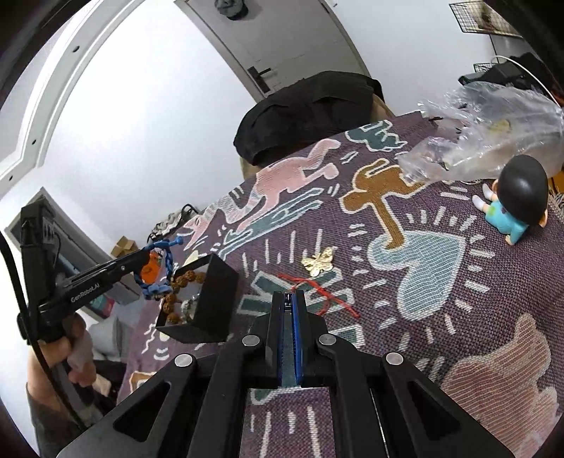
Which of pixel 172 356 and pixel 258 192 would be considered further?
pixel 258 192

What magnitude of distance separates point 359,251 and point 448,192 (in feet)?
0.482

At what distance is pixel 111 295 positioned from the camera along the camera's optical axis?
2445 mm

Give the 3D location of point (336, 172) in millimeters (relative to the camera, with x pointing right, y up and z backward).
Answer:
(95, 130, -383)

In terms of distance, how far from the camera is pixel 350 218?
0.288 meters

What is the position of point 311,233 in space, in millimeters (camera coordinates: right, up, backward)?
(37, 13, -311)

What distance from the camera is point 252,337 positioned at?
0.258ft

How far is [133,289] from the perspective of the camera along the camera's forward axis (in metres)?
2.408

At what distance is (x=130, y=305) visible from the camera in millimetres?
2470

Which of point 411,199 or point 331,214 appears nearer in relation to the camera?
point 411,199

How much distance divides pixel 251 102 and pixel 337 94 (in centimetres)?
114.0

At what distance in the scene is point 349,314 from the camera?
202 millimetres

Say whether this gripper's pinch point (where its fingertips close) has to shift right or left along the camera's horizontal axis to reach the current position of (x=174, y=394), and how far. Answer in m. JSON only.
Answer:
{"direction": "left", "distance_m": 0.035}

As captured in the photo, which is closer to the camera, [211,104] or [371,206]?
[371,206]

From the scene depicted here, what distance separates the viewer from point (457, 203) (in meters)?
0.201

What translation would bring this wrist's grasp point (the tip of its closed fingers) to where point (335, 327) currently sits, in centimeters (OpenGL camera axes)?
(4.9, -4.7, -7.1)

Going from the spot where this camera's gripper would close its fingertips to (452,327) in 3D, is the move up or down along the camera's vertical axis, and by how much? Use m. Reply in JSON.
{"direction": "down", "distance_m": 0.036}

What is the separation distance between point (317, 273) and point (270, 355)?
189mm

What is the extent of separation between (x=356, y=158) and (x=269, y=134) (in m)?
0.328

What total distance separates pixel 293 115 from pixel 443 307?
0.628 m

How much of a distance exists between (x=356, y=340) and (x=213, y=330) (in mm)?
173

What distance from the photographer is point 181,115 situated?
4.445ft

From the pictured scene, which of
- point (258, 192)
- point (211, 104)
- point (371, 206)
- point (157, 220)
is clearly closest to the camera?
point (371, 206)

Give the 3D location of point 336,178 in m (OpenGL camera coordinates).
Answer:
(0.091, 0.116, -0.372)

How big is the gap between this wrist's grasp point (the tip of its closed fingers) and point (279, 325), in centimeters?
3.9

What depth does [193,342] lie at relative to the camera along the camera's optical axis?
0.927 ft

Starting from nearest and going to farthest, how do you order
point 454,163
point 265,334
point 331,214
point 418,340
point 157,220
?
point 265,334 < point 418,340 < point 454,163 < point 331,214 < point 157,220
